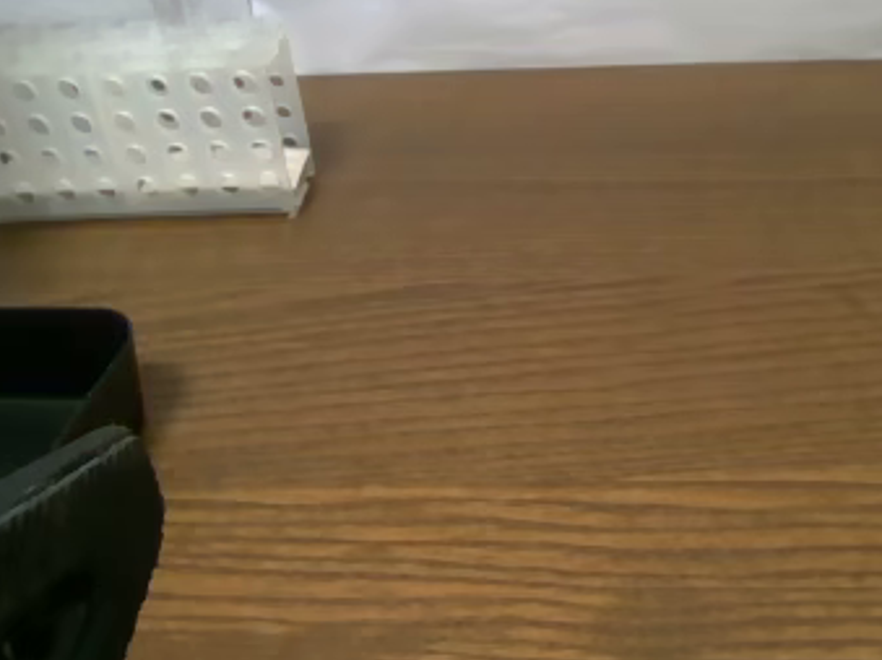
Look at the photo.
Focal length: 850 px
<question>Is the gripper to the left of the white perforated rack at (97,120) in the image?
A. No B. Yes</question>
<answer>A</answer>
<question>How far forward is the white perforated rack at (97,120), measured from the fingertips along where the gripper points?
A. 0.154 m B. 0.309 m</question>
<answer>B</answer>
